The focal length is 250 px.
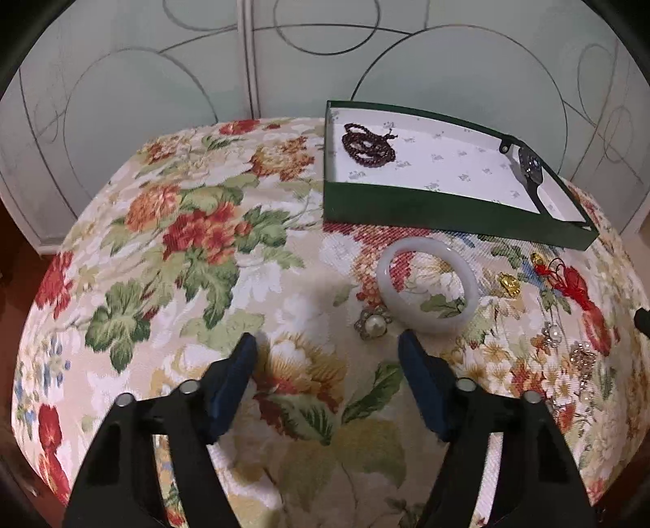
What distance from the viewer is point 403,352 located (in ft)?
0.345

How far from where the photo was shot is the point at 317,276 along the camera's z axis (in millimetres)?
150

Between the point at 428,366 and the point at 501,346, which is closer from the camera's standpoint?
the point at 428,366

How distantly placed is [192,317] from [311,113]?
0.358 metres

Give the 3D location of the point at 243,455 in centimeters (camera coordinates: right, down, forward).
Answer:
(-4.0, 8.6, 8.9)

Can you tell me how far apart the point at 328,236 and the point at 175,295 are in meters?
0.111

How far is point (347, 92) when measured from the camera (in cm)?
31.1

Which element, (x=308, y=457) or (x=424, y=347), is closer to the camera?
(x=308, y=457)

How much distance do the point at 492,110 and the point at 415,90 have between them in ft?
0.482

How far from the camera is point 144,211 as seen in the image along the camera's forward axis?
187mm

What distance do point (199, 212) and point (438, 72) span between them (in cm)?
38.6

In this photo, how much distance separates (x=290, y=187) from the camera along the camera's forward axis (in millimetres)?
201

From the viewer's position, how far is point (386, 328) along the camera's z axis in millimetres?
130

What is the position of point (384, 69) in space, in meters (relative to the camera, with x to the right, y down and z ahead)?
(0.084, -0.304, 0.271)

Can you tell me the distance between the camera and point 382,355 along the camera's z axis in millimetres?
123

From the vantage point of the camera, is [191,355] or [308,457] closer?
[308,457]

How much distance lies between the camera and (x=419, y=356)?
8.9 cm

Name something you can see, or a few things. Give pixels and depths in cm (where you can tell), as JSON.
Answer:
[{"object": "green tray", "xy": [447, 213], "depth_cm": 16.1}, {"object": "red tassel knot", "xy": [569, 280]}, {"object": "pearl brooch", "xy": [374, 323], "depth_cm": 12.7}, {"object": "white bangle", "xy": [427, 279]}, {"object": "black smartwatch", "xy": [531, 169]}, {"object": "dark bead bracelet", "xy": [368, 140]}]
